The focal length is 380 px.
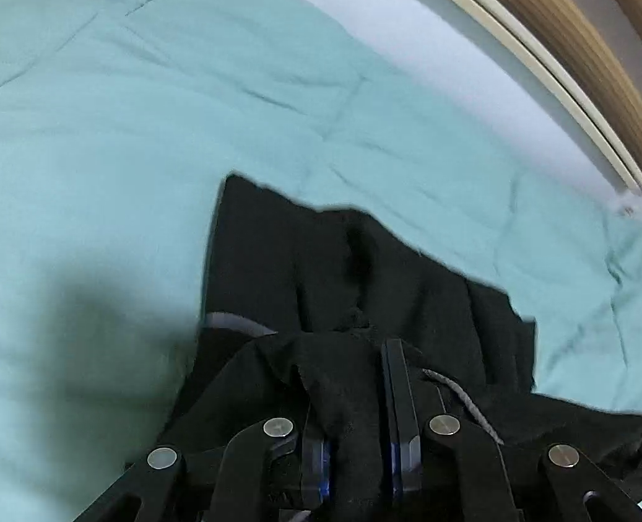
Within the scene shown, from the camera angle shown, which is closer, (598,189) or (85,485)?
(85,485)

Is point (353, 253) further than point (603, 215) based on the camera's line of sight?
No

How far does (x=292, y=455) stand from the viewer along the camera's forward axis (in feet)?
0.257

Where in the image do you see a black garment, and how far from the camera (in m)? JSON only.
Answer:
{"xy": [360, 287], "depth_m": 0.389}

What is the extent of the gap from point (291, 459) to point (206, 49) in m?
0.537

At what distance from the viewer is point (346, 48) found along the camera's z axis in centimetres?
60.2

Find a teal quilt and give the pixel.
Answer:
(63, 125)

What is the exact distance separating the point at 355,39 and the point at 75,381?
2.211 feet

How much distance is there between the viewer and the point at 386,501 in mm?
72

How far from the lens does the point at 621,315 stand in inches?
27.09

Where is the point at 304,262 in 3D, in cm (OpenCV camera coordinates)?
(-1.7, 0.2, 37.9)

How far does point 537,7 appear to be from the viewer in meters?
0.520

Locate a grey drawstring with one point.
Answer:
[471, 407]

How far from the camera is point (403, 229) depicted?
543 mm

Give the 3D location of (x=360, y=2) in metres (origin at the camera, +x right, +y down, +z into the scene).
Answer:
(0.060, -0.491, 0.608)

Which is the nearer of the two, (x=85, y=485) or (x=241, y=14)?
(x=85, y=485)

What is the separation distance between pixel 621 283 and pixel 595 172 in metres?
0.332

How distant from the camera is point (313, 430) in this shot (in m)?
0.085

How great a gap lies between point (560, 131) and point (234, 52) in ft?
2.540

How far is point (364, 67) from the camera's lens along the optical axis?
2.022 feet
